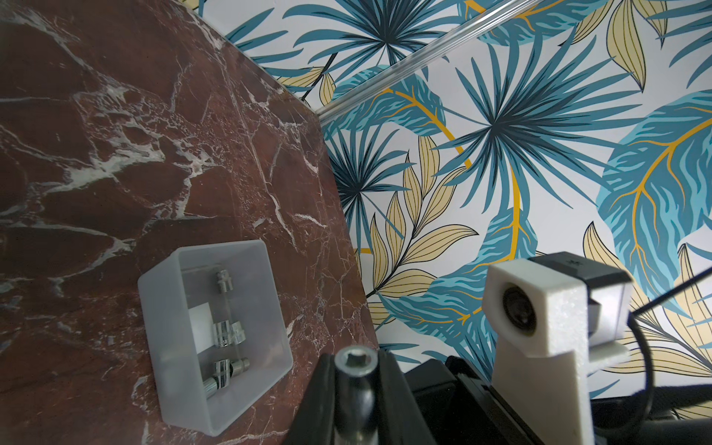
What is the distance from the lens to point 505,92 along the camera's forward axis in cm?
64.4

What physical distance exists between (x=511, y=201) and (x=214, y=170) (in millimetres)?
662

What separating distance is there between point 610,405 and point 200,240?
1.341ft

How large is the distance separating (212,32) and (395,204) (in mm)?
561

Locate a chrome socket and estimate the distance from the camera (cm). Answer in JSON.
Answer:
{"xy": [356, 379], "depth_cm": 7.5}

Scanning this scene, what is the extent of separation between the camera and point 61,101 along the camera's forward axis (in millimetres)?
226

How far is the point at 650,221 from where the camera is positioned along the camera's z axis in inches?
20.70

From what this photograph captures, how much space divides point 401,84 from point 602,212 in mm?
593

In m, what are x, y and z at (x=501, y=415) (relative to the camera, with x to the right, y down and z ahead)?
(0.074, 0.091, 0.125)

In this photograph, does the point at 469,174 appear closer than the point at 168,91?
No

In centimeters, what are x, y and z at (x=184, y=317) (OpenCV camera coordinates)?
(-13.7, 7.2, 20.1)

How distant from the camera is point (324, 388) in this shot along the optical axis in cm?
6.7

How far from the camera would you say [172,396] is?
0.701 ft

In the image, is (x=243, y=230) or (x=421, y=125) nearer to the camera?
(x=243, y=230)

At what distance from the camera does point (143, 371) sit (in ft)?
0.734

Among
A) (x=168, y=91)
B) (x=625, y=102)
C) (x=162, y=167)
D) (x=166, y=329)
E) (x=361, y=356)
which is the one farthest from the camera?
(x=625, y=102)

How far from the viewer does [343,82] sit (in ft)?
2.473

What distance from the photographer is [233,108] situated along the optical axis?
43.7 cm
